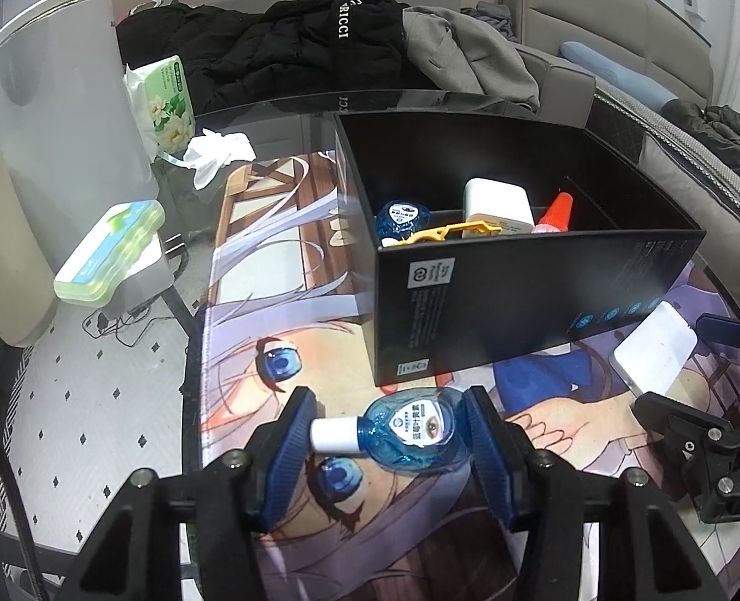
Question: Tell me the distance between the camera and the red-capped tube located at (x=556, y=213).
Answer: 16.3 cm

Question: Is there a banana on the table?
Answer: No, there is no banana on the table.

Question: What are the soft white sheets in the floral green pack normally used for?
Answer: They are tissues, normally used for wiping hands, faces or small spills.

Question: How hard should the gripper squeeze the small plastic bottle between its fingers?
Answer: Gently, so it isn't crushed.

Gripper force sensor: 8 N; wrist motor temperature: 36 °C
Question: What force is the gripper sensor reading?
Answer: 8 N

